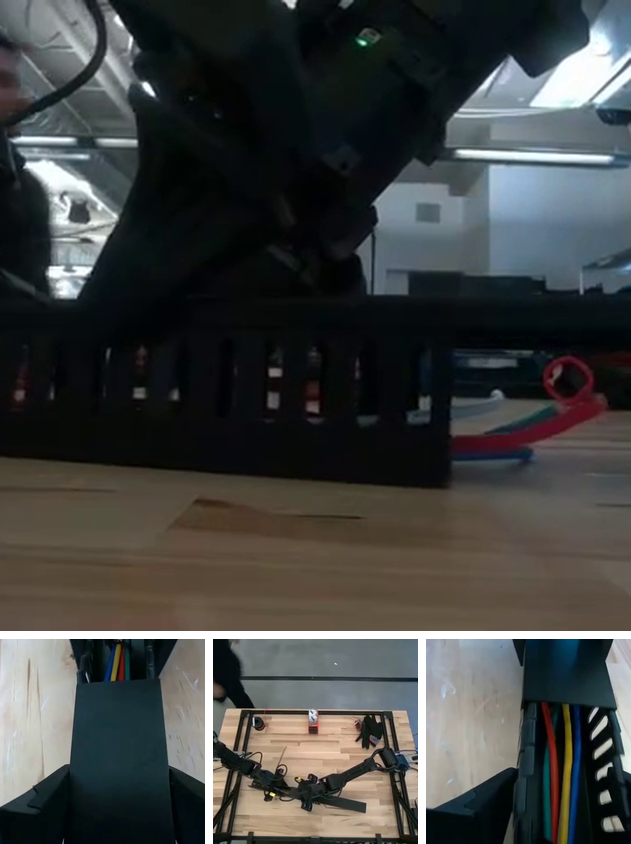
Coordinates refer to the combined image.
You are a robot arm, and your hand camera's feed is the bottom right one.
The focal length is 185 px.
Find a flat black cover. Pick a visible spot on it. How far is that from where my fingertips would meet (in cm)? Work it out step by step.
Where the fingertips would meet: at (558, 775), depth ≈ 11.0 cm
Flat black cover: at (565, 670), depth ≈ 10.6 cm
Forward = object depth − fingertip depth = 10.6 − 11.0 = -0.4 cm
Right of the fingertips ≈ 0.4 cm
Down from the fingertips ≈ -6.1 cm
Total distance = √(forward² + right² + down²) = √((-0.4)² + 0.4² + (-6.1)²) = 6.1 cm
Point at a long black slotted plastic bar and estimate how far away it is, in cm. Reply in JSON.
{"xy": [608, 753], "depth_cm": 9.5}
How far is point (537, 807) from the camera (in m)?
0.10
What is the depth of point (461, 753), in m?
0.12
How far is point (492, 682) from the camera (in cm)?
14.9
